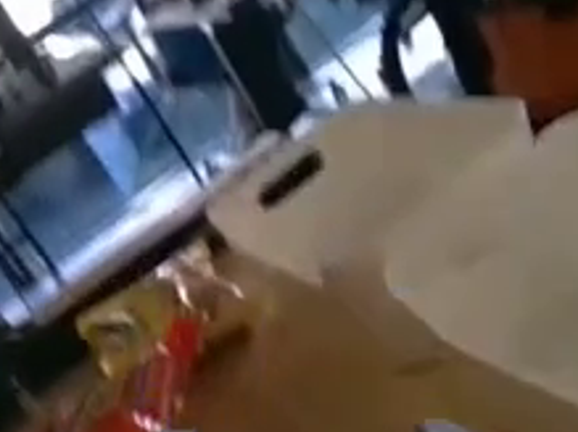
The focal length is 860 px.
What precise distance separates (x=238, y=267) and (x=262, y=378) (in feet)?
0.548

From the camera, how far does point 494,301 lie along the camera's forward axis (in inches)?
16.37

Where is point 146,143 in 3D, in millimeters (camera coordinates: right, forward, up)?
(-594, 3554, 293)

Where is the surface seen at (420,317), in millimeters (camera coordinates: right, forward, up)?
(56, 373, -45)

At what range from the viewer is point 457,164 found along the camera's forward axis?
21.59 inches

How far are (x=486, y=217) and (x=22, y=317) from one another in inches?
18.88

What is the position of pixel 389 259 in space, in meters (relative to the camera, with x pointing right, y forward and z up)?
(0.048, 0.420, -0.022)

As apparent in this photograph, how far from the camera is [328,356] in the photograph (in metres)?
0.509

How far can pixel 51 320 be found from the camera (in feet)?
2.416

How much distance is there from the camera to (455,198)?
16.76 inches

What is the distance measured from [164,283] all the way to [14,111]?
45.5 cm

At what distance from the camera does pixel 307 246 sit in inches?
24.05

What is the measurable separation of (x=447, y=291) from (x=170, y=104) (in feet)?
10.572

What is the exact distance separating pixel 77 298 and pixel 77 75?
33.1 centimetres

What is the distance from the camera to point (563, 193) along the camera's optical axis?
1.389 feet

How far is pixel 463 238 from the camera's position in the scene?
1.330 feet

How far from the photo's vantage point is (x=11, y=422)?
0.648 metres
